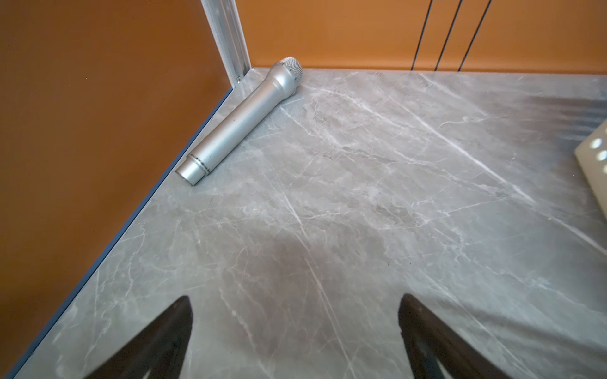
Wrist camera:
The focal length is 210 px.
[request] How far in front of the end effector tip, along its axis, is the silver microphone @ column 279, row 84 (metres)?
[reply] 0.273 m.
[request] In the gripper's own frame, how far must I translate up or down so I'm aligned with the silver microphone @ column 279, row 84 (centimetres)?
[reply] 7.2 cm up.
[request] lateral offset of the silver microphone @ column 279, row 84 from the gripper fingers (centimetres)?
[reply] 2.5 cm left.
